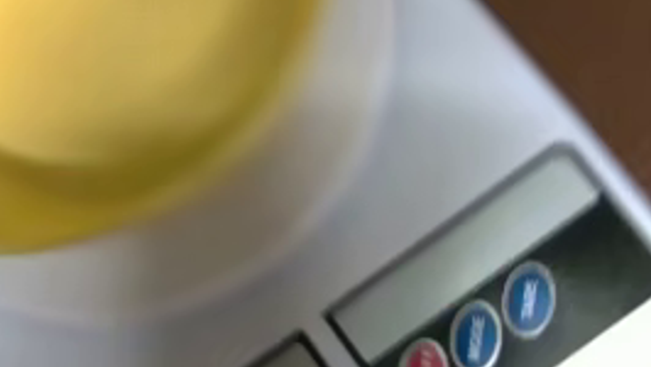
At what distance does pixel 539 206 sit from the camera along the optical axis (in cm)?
18.2

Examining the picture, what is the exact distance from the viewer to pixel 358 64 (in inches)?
7.12

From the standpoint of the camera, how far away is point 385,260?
18.3cm

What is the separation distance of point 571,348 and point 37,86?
13.4cm

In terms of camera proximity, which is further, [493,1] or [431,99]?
[493,1]

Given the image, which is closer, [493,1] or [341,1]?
[341,1]

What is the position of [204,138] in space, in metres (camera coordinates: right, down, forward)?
(-0.026, -0.010, 0.170)

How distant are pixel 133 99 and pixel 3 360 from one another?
73 millimetres

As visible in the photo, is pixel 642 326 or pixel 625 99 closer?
pixel 642 326

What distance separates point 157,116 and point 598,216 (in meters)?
0.10

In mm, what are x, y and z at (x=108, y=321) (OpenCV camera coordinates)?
(-50, 32, 184)

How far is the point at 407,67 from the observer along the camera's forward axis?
0.19 meters

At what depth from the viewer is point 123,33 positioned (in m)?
0.18

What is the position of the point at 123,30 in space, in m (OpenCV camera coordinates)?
(-0.047, -0.036, 0.182)

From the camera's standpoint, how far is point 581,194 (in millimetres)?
181

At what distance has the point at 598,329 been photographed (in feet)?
0.58

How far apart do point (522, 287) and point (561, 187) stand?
0.02 meters

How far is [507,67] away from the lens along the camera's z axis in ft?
0.61

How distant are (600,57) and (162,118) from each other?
0.372 ft

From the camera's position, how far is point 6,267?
0.18 m

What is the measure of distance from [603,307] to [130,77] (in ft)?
0.39
